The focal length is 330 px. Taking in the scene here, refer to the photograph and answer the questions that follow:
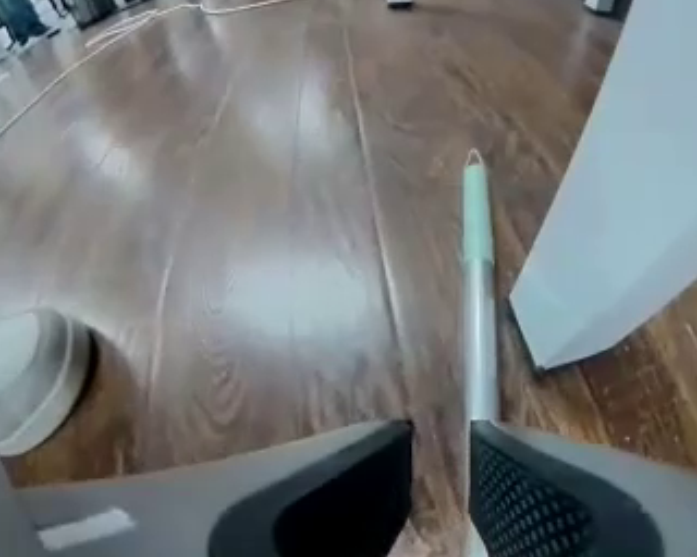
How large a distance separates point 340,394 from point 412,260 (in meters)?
0.10

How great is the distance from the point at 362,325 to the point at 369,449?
12.2 centimetres

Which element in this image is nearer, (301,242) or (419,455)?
(419,455)

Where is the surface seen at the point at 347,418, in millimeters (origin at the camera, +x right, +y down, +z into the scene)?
(-3, 78, 180)

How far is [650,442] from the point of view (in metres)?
0.13

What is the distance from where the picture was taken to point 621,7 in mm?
446

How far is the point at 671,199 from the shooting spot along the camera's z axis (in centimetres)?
5.8

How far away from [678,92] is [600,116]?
33mm

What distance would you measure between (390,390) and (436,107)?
11.53 inches

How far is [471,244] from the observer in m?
0.21

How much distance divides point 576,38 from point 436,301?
59.6cm

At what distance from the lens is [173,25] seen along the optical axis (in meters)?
0.76

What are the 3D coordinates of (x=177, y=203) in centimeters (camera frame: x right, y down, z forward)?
(-16.3, -6.8, 30.4)

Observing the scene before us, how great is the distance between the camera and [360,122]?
324 millimetres

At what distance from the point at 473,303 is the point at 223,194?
237mm

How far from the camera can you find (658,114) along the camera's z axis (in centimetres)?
5.6

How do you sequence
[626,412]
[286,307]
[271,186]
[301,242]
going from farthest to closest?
[271,186] → [301,242] → [286,307] → [626,412]

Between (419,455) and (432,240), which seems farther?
(432,240)

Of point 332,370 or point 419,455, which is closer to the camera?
point 419,455

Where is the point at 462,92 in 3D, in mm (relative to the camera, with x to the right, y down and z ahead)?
(124, -218, 331)

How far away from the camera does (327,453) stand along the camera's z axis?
0.273 ft

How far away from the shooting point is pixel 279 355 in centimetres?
20.8

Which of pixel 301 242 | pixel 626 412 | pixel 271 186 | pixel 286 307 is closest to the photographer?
pixel 626 412
